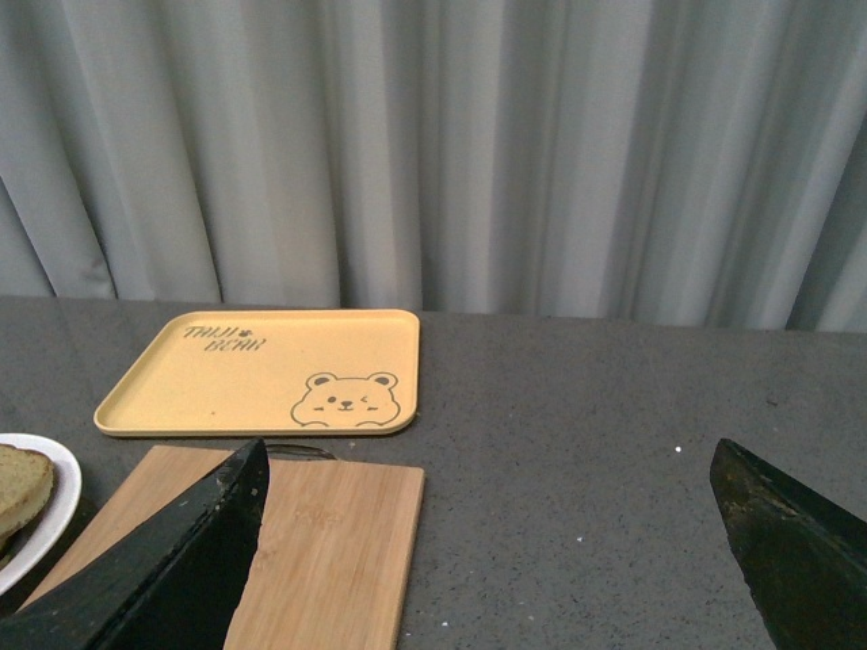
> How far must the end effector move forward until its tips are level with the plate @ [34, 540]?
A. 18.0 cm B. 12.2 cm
A.
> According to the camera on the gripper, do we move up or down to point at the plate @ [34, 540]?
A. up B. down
B.
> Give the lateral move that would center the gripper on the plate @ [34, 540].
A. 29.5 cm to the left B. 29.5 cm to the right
A.
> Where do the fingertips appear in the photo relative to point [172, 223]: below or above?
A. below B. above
A.
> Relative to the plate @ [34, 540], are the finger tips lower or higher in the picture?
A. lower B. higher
B.
